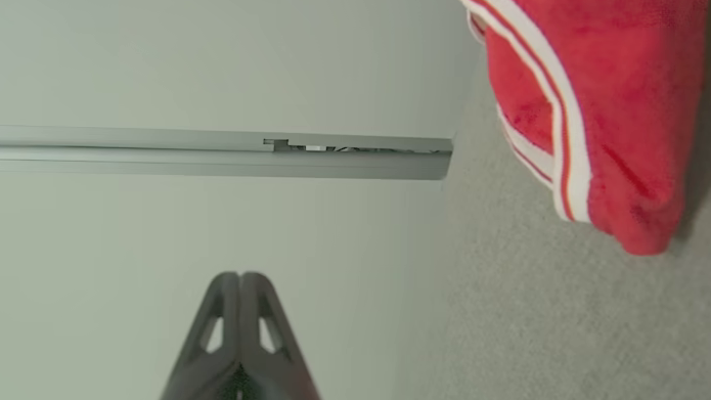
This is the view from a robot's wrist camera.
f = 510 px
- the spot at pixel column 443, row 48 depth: 0.710 metres
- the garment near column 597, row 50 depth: 0.173 metres
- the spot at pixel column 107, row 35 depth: 0.630 metres
